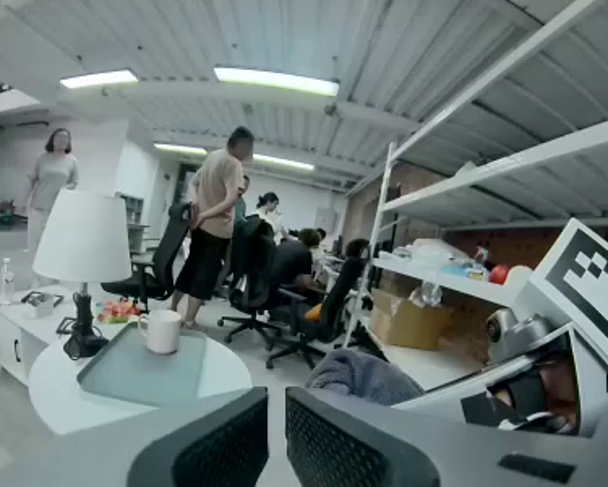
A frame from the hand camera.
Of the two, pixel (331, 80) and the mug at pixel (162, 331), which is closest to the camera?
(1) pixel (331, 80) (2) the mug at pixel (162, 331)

2

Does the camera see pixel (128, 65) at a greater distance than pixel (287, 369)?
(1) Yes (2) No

1

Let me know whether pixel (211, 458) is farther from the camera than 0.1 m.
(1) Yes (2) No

2

